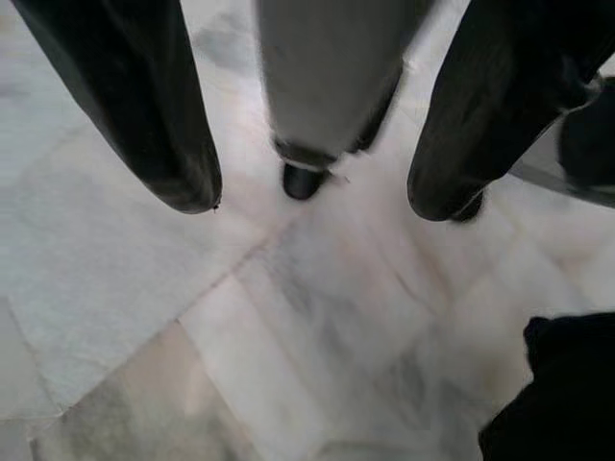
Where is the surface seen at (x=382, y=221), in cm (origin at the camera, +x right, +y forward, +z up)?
(10.6, 56.9, 0.8)

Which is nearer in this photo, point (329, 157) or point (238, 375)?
point (329, 157)

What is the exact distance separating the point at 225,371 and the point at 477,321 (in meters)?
0.385

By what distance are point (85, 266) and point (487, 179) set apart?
0.610 m

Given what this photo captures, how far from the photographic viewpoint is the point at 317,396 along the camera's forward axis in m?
0.587

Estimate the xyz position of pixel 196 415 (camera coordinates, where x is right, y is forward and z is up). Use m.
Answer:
(-0.173, 0.584, -0.285)

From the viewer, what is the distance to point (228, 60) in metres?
0.549

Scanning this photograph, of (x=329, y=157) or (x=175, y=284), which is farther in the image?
(x=175, y=284)

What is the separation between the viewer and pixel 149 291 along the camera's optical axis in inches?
22.30

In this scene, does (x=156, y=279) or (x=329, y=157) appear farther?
(x=156, y=279)

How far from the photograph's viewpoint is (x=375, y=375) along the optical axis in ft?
1.916

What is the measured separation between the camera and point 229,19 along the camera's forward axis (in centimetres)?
54.6

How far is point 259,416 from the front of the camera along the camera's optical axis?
23.14 inches

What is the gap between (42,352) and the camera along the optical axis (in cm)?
57.4

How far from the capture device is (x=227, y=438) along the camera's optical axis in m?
0.584

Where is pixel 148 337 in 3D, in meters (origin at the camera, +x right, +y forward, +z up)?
(-0.241, 0.573, -0.165)

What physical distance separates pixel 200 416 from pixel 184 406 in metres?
0.027

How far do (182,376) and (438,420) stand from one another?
0.396 m

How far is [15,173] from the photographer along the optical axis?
21.77 inches

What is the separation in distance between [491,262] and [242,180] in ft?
1.268

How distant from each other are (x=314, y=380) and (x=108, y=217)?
38.9 cm
